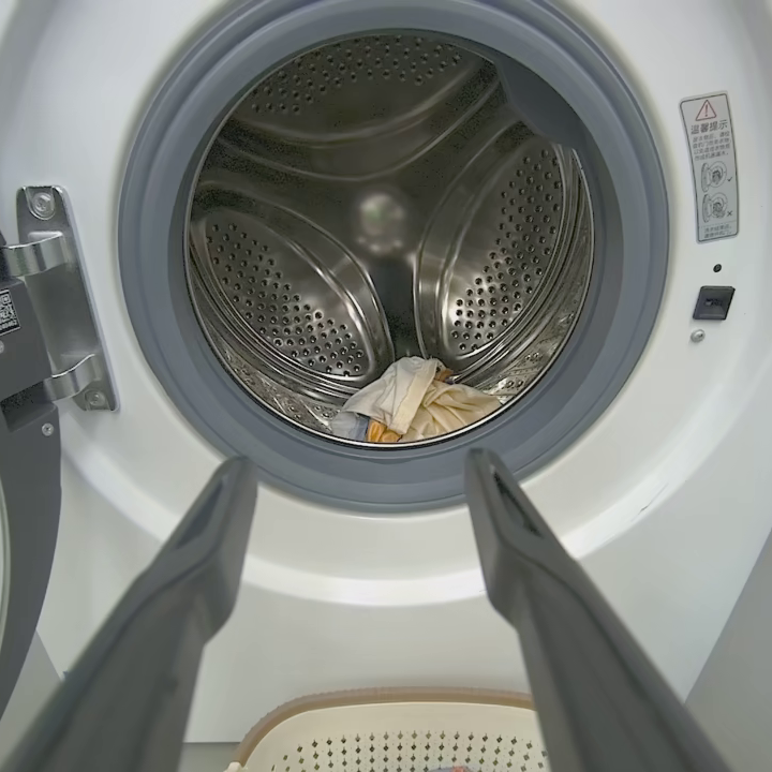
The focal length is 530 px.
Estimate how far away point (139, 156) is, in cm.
27.8
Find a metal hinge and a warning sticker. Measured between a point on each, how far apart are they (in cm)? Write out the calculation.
Metal hinge: at (45, 258), depth: about 28.5 cm
Warning sticker: at (707, 121), depth: about 28.5 cm
Offset across the image: about 37.1 cm
Depth offset = 28.5 - 28.5 = 0.0 cm
Distance = sqrt(offset across the image^2 + depth offset^2) = sqrt(37.1^2 + 0.0^2) = 37.1 cm
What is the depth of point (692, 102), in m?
0.281
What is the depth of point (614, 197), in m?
0.305
